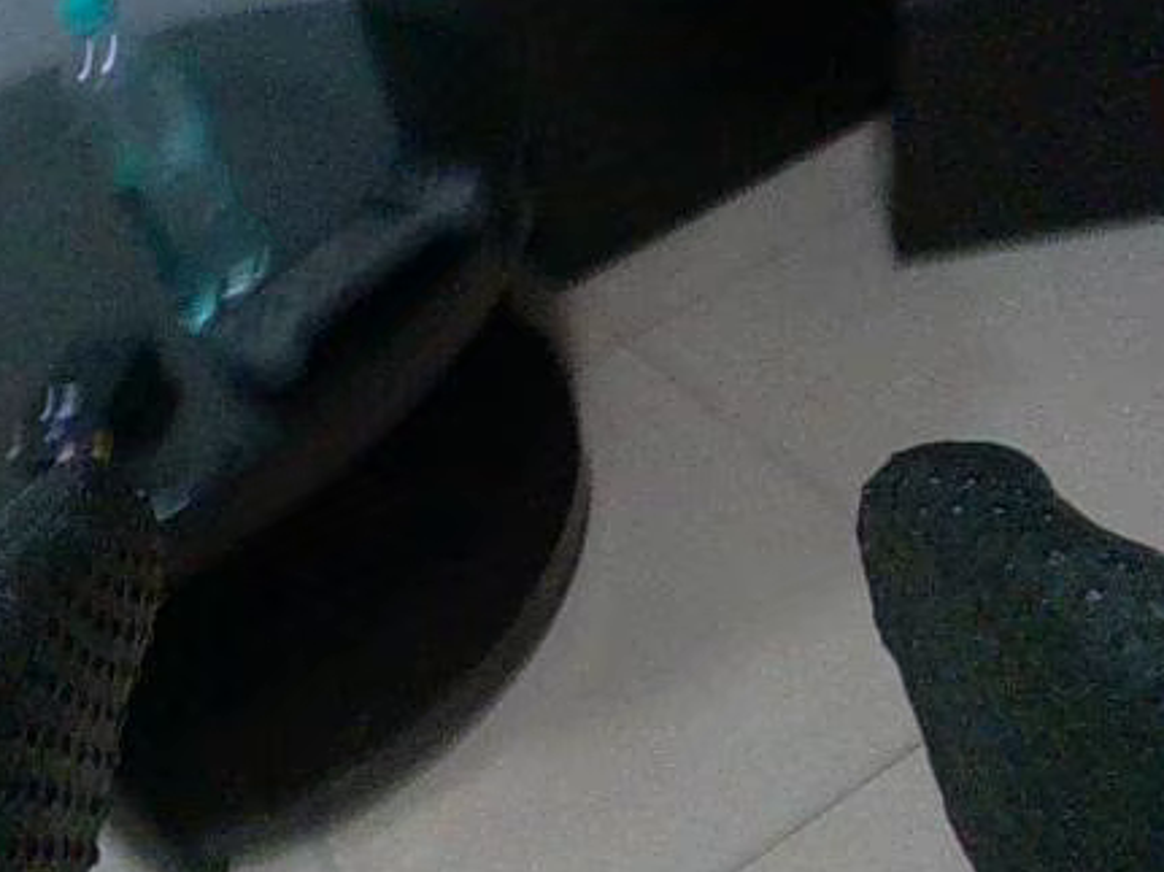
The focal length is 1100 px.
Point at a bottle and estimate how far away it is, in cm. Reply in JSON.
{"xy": [141, 112], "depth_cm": 64.6}
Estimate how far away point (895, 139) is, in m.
1.073
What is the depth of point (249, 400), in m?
0.653
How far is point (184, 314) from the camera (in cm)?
73.6
